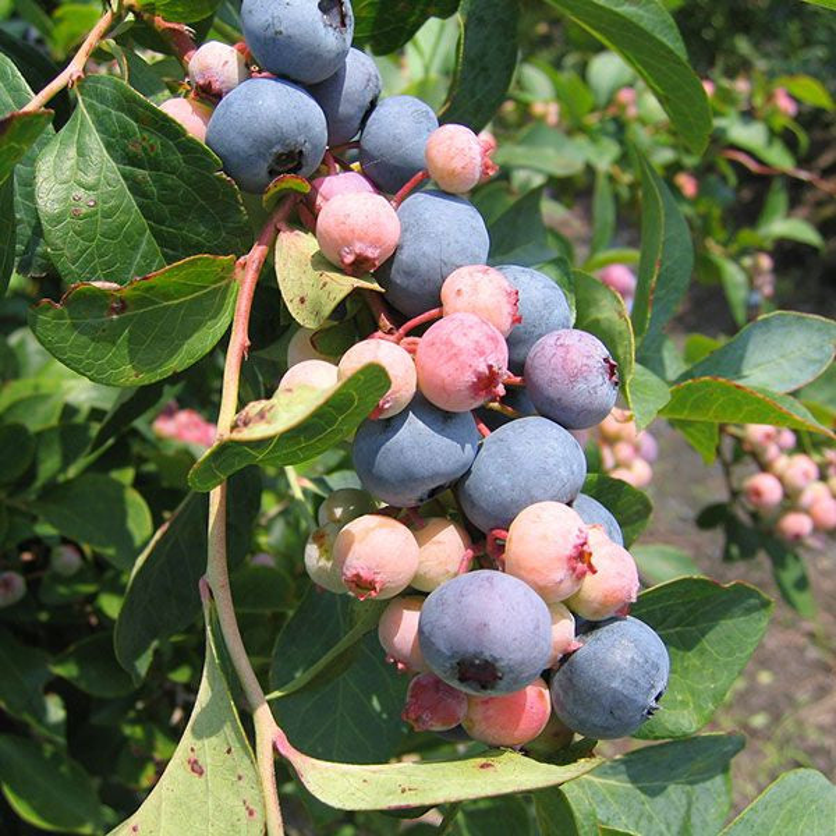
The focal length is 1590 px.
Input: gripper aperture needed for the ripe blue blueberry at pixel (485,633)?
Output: Roughly 0.016 m.
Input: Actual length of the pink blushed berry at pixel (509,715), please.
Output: It measures roughly 0.011 m.
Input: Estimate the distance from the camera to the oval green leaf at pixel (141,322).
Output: The depth is 0.207 m.
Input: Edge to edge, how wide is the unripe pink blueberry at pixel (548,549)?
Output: My estimate is 0.012 m.
